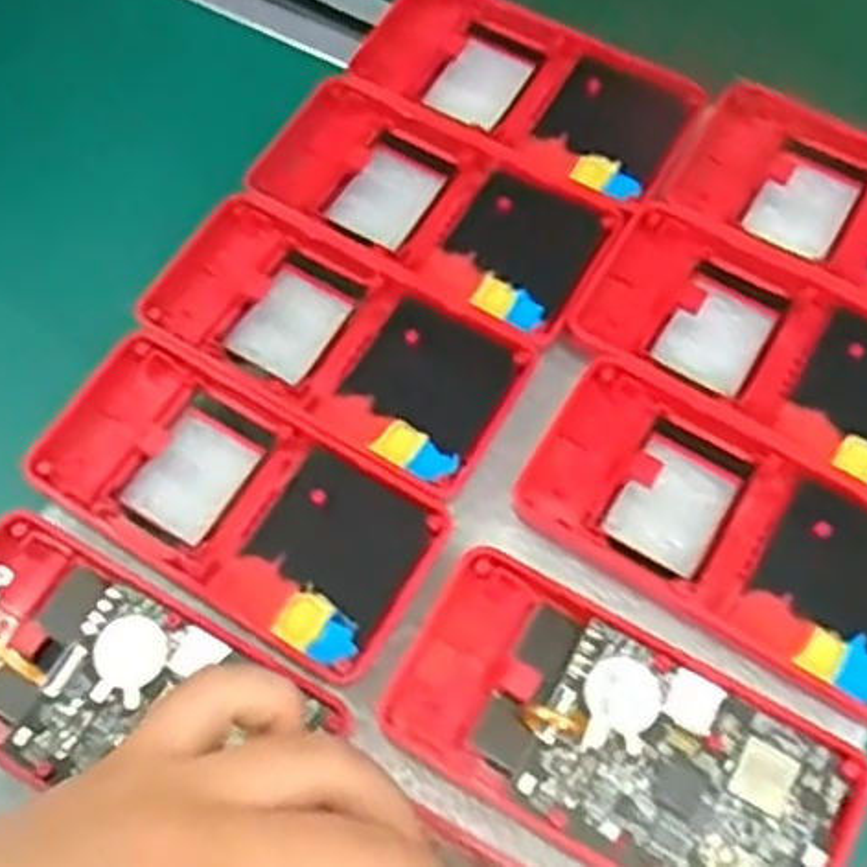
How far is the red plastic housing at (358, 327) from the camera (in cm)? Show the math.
Edge pixels: (182, 246), (493, 425)
Real span ≈ 11.9 cm
Span in pixels = sqrt((493 - 182)^2 + (425 - 246)^2) = 359 px
Focal length ≈ 1100 px
Depth = focal length * real span / span in pixels = 1100 * 11.9 / 359 = 36.5 cm
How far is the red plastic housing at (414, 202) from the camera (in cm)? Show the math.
Edge pixels: (284, 128), (591, 264)
Real span ≈ 11.9 cm
Span in pixels = sqrt((591 - 284)^2 + (264 - 128)^2) = 336 px
Depth = focal length * real span / span in pixels = 1100 * 11.9 / 336 = 39.0 cm
